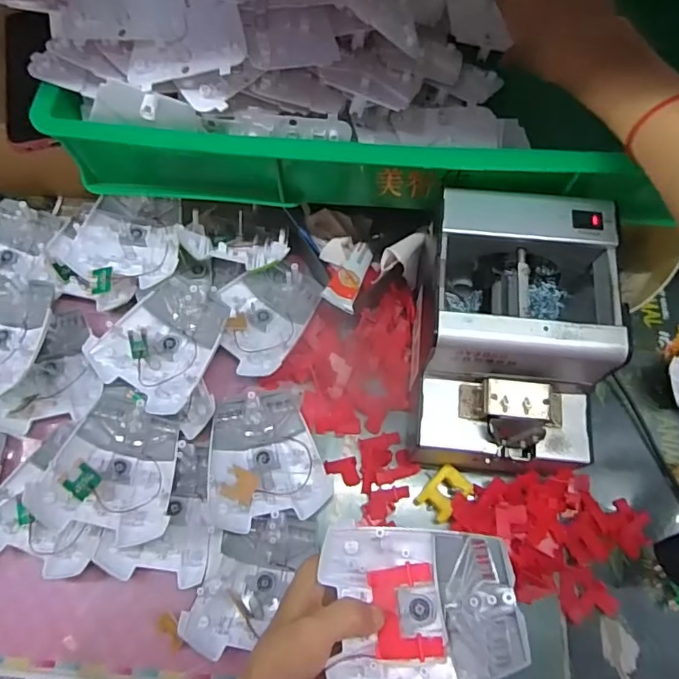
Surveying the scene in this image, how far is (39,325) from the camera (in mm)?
465

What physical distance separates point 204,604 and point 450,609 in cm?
20.1

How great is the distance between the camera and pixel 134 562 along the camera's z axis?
16.12 inches

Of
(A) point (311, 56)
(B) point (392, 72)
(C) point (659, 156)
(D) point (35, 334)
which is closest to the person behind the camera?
(C) point (659, 156)

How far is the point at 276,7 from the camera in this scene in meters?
0.353

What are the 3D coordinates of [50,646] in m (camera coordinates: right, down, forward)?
(-0.221, 0.236, 0.404)

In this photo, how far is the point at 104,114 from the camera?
363 millimetres

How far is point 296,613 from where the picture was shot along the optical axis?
30.1 cm

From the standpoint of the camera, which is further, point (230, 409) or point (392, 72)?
point (230, 409)

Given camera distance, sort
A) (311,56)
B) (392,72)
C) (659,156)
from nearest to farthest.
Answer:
(659,156) → (311,56) → (392,72)

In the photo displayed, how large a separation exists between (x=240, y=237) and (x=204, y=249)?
0.035 m

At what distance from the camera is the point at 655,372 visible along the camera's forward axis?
0.476 m

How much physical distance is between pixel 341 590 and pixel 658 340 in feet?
1.234

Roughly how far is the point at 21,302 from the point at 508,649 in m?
0.467

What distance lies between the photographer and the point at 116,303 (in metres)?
0.500

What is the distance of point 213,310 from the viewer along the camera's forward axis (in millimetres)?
458

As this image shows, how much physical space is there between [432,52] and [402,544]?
15.18 inches

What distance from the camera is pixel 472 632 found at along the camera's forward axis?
0.951ft

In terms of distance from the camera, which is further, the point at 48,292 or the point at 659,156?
the point at 48,292

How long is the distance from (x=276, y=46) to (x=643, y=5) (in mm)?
457

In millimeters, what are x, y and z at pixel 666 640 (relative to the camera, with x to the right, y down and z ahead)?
(248, 228, 399)

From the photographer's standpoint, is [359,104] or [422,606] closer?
[422,606]

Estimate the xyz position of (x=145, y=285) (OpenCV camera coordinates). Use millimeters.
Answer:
(-174, -48, 472)
